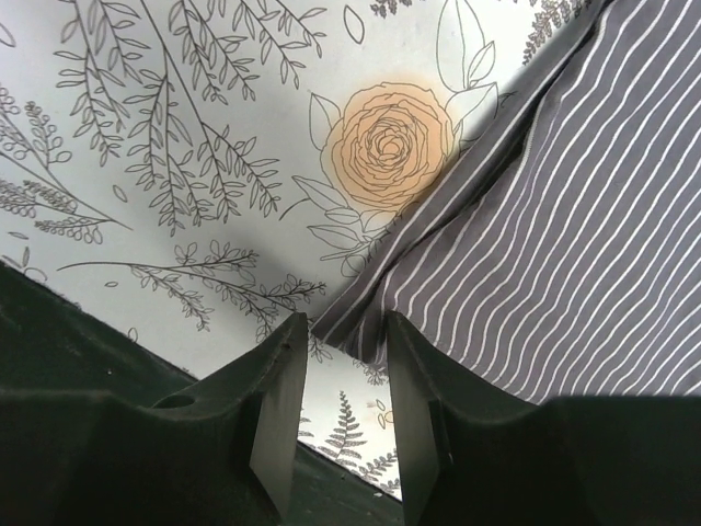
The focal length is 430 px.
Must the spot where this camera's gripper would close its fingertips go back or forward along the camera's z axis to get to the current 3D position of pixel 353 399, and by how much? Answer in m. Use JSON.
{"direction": "forward", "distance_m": 0.033}

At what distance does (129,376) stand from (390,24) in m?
0.155

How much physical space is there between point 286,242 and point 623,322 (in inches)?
5.50

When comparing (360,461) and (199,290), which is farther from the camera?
(360,461)

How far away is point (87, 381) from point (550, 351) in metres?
0.187

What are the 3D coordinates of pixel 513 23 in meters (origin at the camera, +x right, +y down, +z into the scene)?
(0.045, -0.067, 0.117)

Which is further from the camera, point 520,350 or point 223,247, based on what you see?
point 520,350

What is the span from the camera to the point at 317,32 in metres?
0.114

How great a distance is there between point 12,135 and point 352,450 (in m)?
0.174

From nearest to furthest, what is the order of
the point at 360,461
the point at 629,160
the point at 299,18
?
1. the point at 299,18
2. the point at 629,160
3. the point at 360,461

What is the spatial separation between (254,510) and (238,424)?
0.023 meters

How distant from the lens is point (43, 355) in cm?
16.0

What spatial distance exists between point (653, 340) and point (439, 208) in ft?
0.392

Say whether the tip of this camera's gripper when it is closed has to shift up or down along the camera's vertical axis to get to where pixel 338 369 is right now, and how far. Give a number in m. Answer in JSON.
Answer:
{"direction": "down", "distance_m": 0.022}

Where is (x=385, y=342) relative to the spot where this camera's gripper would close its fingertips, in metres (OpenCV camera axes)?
(0.014, 0.009, 0.013)

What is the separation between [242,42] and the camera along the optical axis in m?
0.114

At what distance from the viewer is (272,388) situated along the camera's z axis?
8.4cm

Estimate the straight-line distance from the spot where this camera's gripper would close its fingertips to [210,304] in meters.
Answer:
0.049

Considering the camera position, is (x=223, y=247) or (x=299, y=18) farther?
(x=223, y=247)

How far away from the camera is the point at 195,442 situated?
0.152ft

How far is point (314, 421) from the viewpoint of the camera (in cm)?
18.7

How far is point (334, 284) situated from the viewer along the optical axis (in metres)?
0.153

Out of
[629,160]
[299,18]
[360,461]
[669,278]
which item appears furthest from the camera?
[360,461]

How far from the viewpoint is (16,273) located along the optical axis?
142 mm

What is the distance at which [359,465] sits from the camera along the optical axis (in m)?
0.205

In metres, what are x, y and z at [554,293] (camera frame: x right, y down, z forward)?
(0.078, 0.010, 0.163)

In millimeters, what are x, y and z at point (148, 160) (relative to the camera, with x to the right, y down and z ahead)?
(-60, -32, 127)
